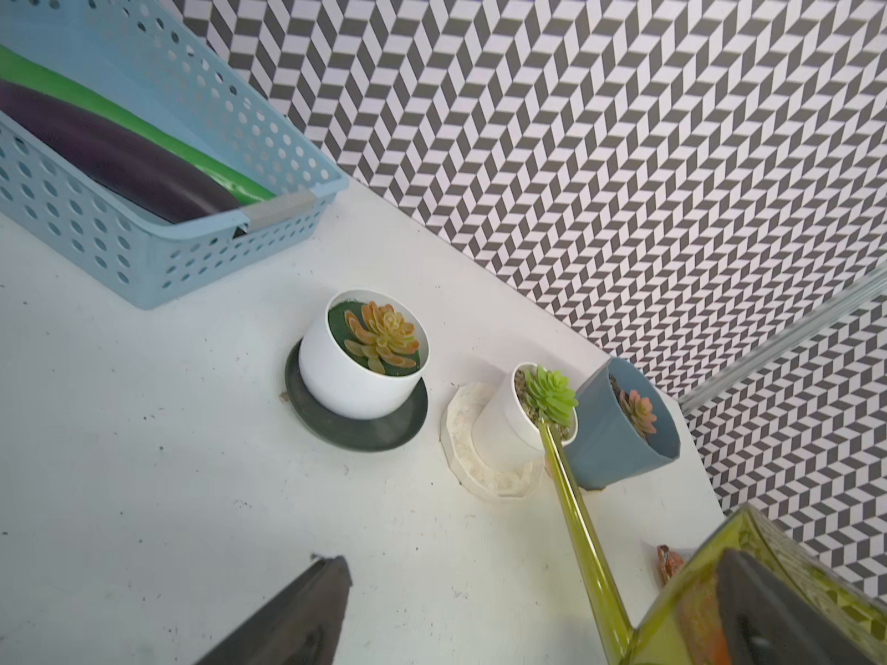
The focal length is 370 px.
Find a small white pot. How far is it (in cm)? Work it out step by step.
Pixel: (508, 444)
Opposite edges: (502, 380), (510, 470)
Span in pixels = sqrt((510 - 502)**2 + (470 - 380)**2) = 90 px
True span ~ 9.2 cm
Depth = focal length * true span / span in pixels = 370 * 9.2 / 90 = 37.8 cm
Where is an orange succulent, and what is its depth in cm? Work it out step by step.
Pixel: (386, 340)
Opposite edges: (372, 301), (385, 362)
Span in pixels = sqrt((385 - 372)**2 + (362 - 301)**2) = 62 px
True span ~ 5.3 cm
Depth = focal length * true span / span in pixels = 370 * 5.3 / 62 = 31.6 cm
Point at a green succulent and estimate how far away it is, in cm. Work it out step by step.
Pixel: (549, 395)
Opposite edges: (525, 386), (576, 404)
Span in pixels = sqrt((576 - 525)**2 + (404 - 386)**2) = 54 px
True span ~ 5.8 cm
Depth = focal length * true span / span in pixels = 370 * 5.8 / 54 = 39.7 cm
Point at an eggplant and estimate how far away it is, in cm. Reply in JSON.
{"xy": [146, 174], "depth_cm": 30.5}
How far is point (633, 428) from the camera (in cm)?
41.6
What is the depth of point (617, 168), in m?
0.611
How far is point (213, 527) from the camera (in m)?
0.236
